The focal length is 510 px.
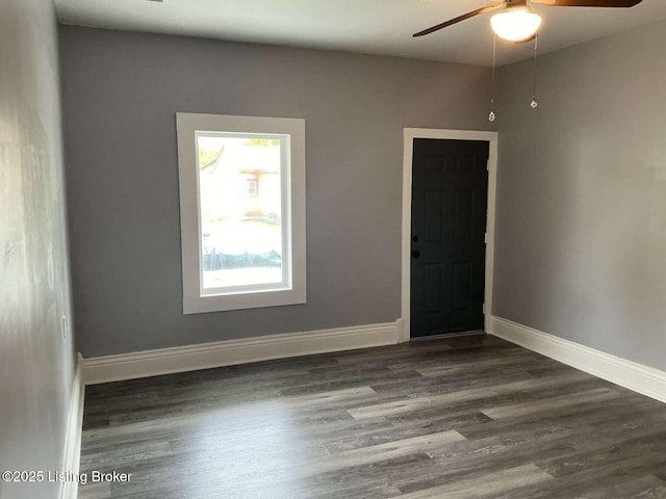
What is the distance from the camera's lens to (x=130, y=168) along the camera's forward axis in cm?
390

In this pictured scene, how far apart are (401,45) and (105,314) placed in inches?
127

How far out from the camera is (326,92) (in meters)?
4.46

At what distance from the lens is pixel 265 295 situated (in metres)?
4.43

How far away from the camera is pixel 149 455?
2889mm

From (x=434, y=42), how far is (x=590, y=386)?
117 inches

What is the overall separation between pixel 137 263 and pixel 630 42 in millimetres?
4096

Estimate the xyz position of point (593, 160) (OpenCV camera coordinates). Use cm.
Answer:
(211, -72, 414)

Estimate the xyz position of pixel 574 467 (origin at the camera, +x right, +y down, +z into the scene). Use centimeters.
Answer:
(132, 119, 278)

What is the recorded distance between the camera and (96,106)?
12.4 ft

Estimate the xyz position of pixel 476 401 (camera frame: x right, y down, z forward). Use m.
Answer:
(1.01, 1.08, 3.62)

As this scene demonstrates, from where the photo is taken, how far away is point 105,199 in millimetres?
3857

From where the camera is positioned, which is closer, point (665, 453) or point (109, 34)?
point (665, 453)

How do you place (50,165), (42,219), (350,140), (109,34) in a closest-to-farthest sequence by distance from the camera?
(42,219) < (50,165) < (109,34) < (350,140)

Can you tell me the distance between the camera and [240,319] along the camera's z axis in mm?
4375

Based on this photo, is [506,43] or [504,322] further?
[504,322]

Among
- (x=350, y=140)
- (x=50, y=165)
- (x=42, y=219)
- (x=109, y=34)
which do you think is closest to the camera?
(x=42, y=219)

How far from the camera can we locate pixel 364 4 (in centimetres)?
328

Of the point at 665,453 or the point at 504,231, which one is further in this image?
the point at 504,231

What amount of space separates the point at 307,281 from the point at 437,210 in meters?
1.49

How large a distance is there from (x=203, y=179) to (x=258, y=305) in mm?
1162

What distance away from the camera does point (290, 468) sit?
2.76m

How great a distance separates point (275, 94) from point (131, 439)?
2829 millimetres
